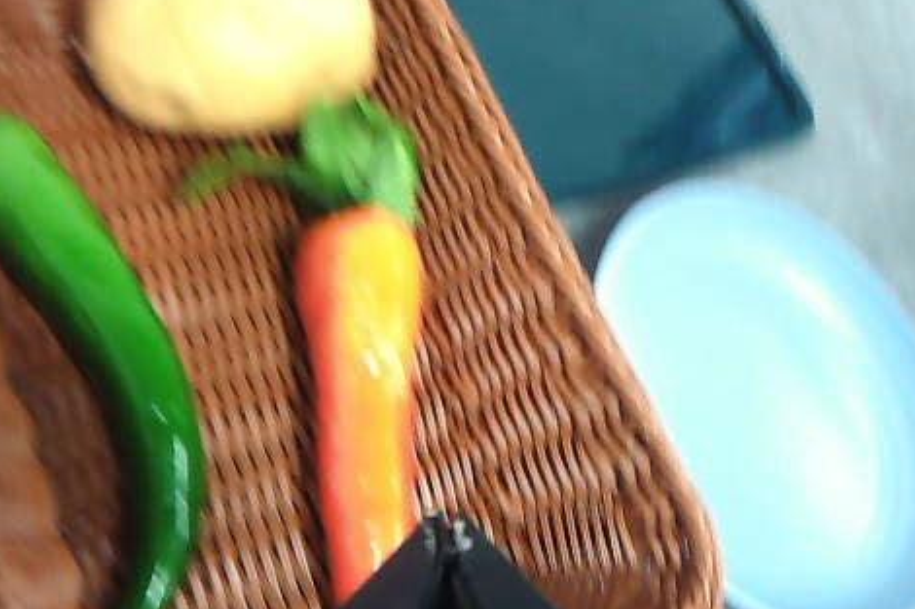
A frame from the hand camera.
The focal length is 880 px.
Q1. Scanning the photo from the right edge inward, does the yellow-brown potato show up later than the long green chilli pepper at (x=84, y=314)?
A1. no

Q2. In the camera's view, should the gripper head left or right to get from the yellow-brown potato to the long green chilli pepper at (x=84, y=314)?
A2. left

